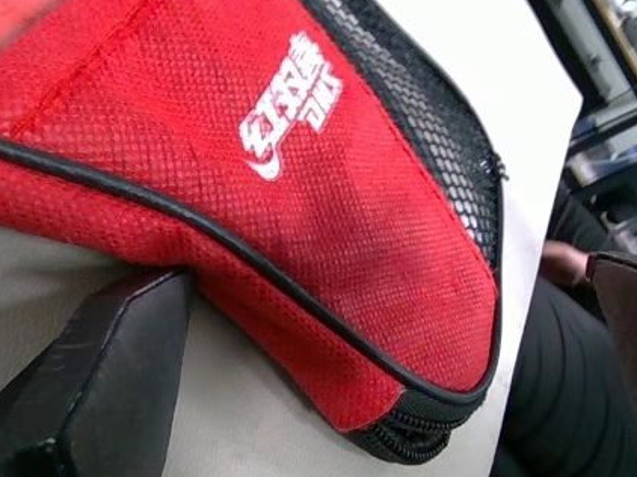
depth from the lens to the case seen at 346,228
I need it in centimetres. About 12.1 cm
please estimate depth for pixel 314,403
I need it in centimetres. About 12.0 cm
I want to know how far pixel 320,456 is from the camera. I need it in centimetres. About 12.2 cm
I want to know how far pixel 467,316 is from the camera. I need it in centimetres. About 14.5 cm
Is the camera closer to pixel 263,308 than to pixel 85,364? Nope
